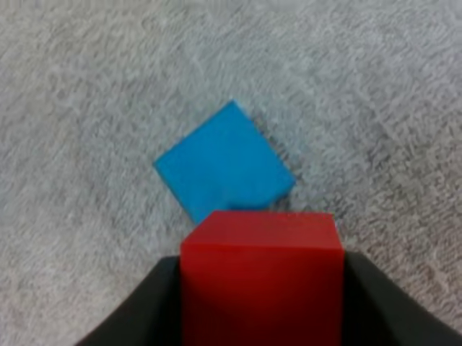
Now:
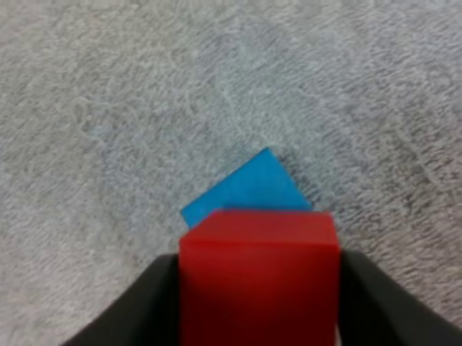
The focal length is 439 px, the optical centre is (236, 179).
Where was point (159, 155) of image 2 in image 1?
[132, 120]
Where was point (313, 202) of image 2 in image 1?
[282, 161]
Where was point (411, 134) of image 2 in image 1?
[370, 93]
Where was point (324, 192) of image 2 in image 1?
[291, 150]
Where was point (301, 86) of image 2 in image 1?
[267, 50]
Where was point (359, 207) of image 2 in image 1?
[324, 163]
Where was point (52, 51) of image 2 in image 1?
[26, 23]
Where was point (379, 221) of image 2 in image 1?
[343, 177]
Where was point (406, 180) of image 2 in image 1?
[367, 136]
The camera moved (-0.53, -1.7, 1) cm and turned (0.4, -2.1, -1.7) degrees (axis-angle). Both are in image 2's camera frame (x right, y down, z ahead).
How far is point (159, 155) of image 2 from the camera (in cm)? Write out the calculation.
Match in image 1: (132, 120)
Lens distortion: small
With the camera's turn undone = (132, 120) rotated by (-0.4, 2.1, 1.7) degrees = (151, 121)
Shift in y = 121 − 155 = -34 px
Pixels from centre = 121 − 179 = -58 px
Depth = (focal length × move down − pixels from centre × move ahead) / shift = (439 × (-1.7) − (-58) × 1) / (-34) = (-746.3 − (-58)) / (-34) = -688.3 / (-34) = 20.2 cm
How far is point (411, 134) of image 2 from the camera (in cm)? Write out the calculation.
Match in image 1: (370, 93)
Lens distortion: small
With the camera's turn undone = (370, 93) rotated by (-0.4, 2.1, 1.7) degrees = (390, 99)
Shift in y = 99 − 134 = -35 px
Pixels from centre = 99 − 179 = -80 px
Depth = (focal length × move down − pixels from centre × move ahead) / shift = (439 × (-1.7) − (-80) × 1) / (-35) = (-746.3 − (-80)) / (-35) = -666.3 / (-35) = 19.0 cm
